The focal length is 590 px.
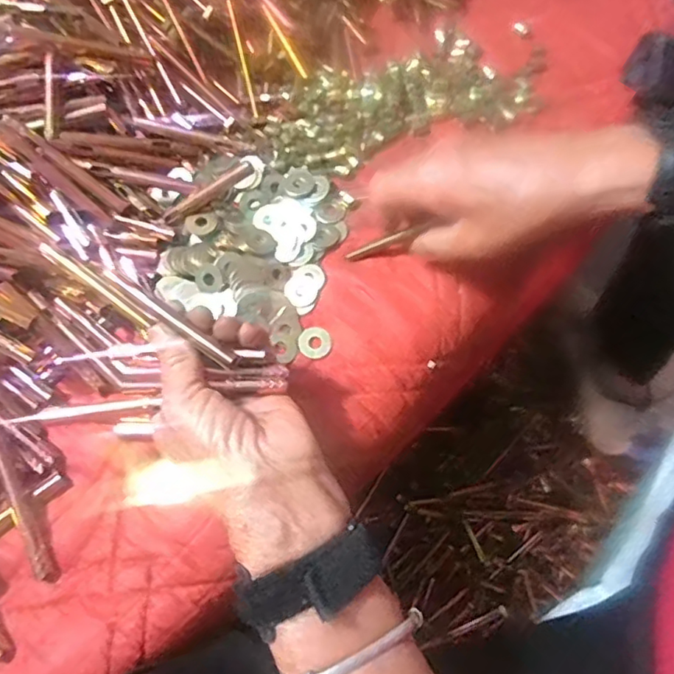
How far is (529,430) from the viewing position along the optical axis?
2.395 ft

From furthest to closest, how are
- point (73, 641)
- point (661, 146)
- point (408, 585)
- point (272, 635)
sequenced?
1. point (408, 585)
2. point (73, 641)
3. point (661, 146)
4. point (272, 635)

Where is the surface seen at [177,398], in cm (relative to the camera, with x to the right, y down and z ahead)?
(-7.8, 3.0, 29.0)

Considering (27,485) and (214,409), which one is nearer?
(214,409)

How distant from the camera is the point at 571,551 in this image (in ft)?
2.29

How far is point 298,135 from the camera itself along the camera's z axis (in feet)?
1.47

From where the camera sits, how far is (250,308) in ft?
1.28

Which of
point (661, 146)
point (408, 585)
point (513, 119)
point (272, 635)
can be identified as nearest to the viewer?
point (272, 635)

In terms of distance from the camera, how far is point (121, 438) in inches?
14.77

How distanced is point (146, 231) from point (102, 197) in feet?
0.12

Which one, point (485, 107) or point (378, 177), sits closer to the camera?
point (378, 177)

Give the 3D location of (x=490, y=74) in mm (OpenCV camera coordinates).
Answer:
(122, -209, 462)

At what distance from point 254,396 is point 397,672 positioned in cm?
15.2

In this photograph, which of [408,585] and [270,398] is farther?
[408,585]

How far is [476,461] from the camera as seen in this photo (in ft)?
2.45

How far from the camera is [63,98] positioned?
1.369 feet

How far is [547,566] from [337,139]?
1.798ft

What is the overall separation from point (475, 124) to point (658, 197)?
190mm

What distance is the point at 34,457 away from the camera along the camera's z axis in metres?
0.36

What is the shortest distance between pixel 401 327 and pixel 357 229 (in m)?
0.08

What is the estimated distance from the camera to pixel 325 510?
0.28 m

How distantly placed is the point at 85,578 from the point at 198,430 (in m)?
0.14

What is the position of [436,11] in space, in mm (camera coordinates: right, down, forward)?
(84, -276, 494)
